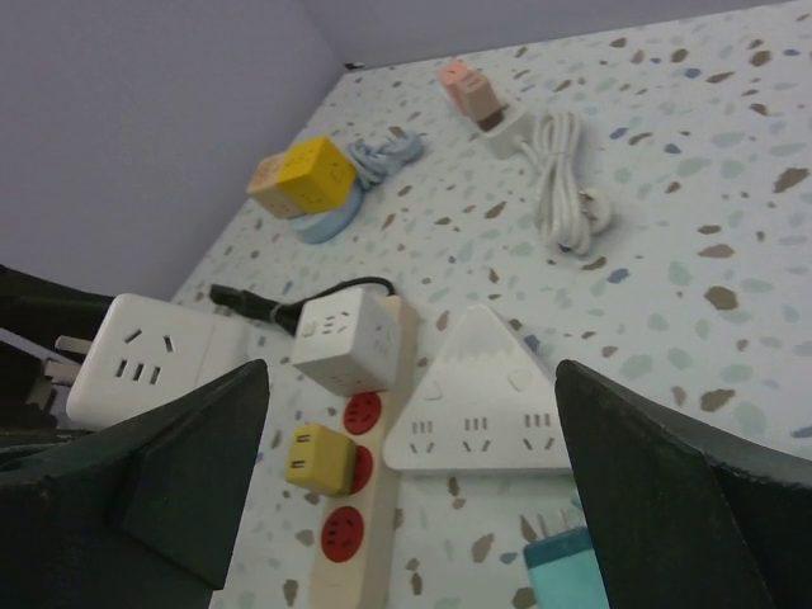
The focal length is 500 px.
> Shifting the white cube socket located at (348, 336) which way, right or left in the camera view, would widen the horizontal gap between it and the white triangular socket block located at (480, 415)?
left
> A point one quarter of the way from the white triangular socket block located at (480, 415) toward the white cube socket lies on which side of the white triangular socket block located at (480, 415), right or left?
left
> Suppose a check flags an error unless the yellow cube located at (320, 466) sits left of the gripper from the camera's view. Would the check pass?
yes
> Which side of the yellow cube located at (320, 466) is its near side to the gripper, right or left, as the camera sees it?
right
